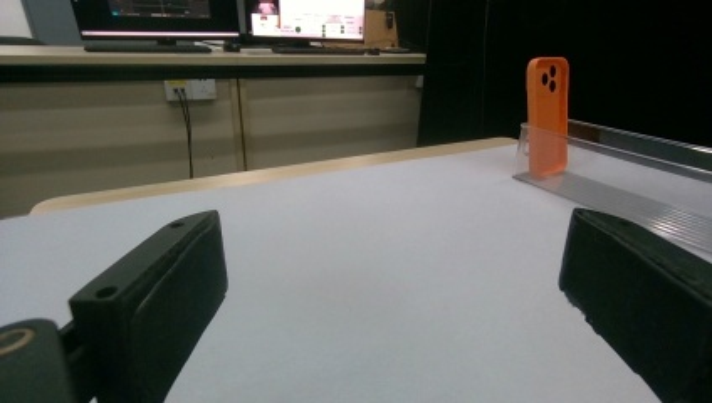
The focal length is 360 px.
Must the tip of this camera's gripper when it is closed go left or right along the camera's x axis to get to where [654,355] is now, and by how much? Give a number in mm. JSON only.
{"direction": "right", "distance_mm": 46}

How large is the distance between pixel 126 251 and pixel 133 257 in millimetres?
263

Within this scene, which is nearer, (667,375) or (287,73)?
(667,375)

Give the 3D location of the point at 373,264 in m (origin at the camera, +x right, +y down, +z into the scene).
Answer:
(0.015, 0.050, 0.290)

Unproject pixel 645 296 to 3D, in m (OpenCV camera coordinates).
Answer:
(0.056, 0.018, 0.070)

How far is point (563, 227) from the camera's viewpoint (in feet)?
1.20

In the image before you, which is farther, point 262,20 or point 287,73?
point 262,20

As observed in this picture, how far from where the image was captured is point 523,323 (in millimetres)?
239

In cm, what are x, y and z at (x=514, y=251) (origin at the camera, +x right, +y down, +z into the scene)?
(14.0, 4.4, 31.9)

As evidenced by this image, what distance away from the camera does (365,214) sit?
1.208 feet

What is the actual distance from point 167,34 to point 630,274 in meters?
1.81

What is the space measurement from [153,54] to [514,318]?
134.3 cm

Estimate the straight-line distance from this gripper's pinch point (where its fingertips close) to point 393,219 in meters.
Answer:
0.25

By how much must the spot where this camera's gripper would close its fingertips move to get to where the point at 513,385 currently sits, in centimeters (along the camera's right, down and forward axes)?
(7.5, 9.3, 8.3)

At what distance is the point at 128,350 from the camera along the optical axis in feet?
0.19

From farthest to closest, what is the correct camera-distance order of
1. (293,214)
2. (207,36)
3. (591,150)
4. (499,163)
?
1. (207,36)
2. (499,163)
3. (591,150)
4. (293,214)

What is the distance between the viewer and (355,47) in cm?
186.3

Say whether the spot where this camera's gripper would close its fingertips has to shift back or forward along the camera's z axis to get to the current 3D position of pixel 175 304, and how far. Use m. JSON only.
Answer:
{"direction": "back", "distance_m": 0.043}

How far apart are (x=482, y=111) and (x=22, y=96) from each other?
1.56 metres

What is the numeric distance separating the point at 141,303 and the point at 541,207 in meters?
0.42

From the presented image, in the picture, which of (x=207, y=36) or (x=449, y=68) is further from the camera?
(x=207, y=36)

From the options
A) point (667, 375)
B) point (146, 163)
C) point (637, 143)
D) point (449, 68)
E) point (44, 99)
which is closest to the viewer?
point (667, 375)

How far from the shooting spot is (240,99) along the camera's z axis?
56.22 inches

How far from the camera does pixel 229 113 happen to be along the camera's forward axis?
4.602 feet

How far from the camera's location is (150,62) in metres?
1.13

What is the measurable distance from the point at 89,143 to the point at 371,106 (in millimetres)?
1145

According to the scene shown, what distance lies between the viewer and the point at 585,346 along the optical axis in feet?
0.73
